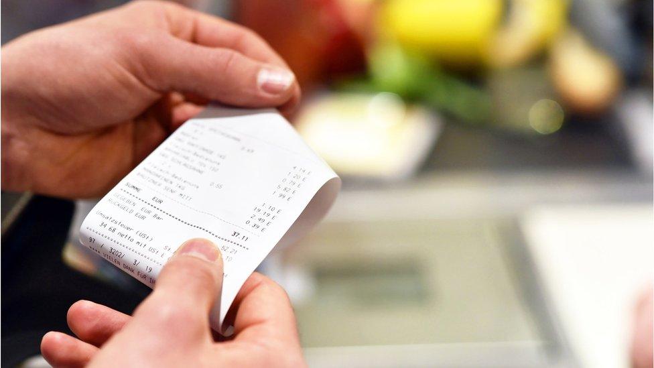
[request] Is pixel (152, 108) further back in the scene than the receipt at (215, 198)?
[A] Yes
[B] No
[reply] A
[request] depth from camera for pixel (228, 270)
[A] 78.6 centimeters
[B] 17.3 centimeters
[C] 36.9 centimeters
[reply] C
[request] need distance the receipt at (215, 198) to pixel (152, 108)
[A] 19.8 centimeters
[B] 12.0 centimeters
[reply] B
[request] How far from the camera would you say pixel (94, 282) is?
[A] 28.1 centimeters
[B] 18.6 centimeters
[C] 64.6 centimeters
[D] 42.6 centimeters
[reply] D
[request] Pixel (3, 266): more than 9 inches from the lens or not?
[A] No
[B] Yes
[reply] B
